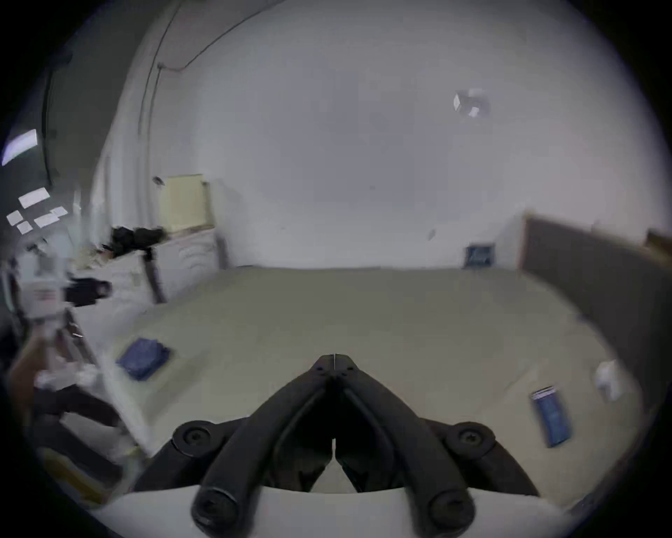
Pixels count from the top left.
Quick one: pixel (227, 235) nearer the lens than pixel (305, 97)?
Options: Yes | No
Answer: No
Please determine how far apart pixel (190, 229) and pixel (426, 311) are.
Options: 36 cm | 374 cm | 79 cm | 172 cm
Answer: 172 cm
Which is closer: pixel (426, 311), pixel (394, 385)?
Options: pixel (394, 385) | pixel (426, 311)
Answer: pixel (394, 385)
Taking pixel (375, 343) as the closer one, how much farther is pixel (403, 221)?
Options: 56 cm | 26 cm
Answer: 56 cm
Say whether pixel (190, 229) is located less than 70 cm from the camera that shot this.
Options: Yes | No
Answer: No
Estimate, in the real 3D scene, the distance from pixel (227, 235) to pixel (403, 221).
Options: 33 cm | 291 cm | 68 cm | 140 cm
Answer: 140 cm
Say how far pixel (394, 385) is from pixel (305, 97).
Options: 282 cm | 159 cm | 89 cm
Answer: 159 cm
